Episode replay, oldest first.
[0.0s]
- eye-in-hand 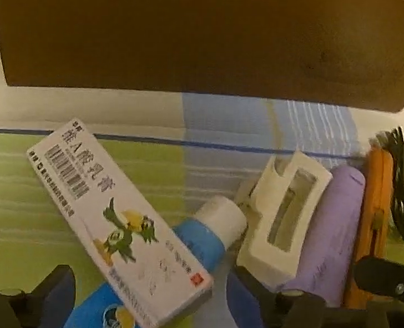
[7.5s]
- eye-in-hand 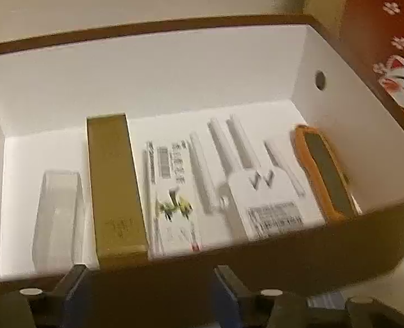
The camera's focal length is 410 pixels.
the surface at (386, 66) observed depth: 40.9 cm
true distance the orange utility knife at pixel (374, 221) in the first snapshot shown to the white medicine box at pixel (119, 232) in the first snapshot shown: 16.0 cm
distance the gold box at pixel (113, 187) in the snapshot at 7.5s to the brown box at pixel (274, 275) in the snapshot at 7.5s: 13.2 cm
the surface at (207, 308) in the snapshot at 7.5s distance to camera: 26.3 cm
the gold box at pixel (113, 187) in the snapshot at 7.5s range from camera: 29.9 cm
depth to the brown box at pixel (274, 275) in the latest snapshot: 25.0 cm
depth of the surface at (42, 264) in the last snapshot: 26.9 cm
